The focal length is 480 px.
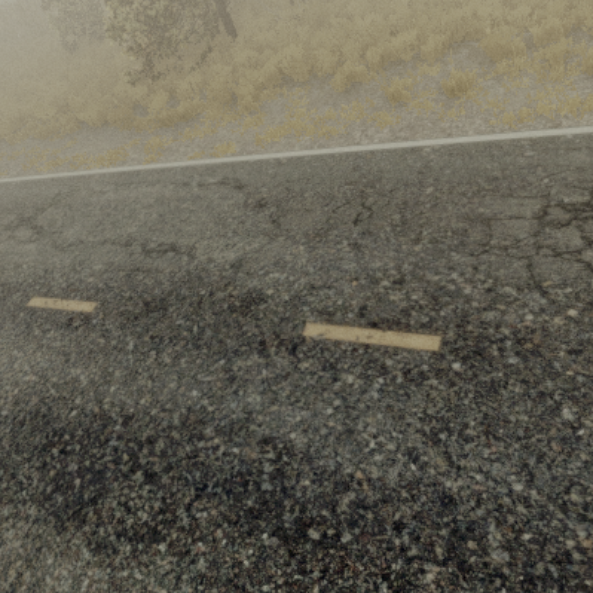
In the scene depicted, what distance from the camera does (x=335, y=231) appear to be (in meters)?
6.39

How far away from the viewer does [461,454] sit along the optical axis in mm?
4094

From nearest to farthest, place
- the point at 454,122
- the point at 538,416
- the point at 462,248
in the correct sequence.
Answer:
the point at 538,416 → the point at 462,248 → the point at 454,122

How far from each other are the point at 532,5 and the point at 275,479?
32.0ft

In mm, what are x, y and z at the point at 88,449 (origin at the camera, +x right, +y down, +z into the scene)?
(-2334, 1699, 5516)

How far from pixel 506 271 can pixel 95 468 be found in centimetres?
490

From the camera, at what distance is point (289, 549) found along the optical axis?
414cm

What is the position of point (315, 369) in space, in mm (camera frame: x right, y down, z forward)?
(208, 754, 5101)

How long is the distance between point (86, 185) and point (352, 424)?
829 centimetres

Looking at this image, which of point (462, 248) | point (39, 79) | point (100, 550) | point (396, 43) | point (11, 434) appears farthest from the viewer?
point (39, 79)

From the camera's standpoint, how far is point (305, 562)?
404cm

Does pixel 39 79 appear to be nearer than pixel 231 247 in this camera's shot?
No

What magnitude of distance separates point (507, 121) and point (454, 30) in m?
3.53

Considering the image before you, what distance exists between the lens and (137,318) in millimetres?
6598

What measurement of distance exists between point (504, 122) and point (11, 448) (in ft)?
26.3

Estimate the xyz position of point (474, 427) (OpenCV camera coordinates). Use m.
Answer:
(1.54, 1.12, 4.18)

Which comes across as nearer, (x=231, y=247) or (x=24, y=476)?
(x=24, y=476)

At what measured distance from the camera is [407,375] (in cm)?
469

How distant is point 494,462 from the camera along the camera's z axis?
396cm

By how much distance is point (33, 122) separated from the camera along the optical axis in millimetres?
14206

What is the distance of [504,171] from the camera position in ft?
19.9

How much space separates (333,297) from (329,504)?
2.26 meters

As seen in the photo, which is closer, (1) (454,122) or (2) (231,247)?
(2) (231,247)
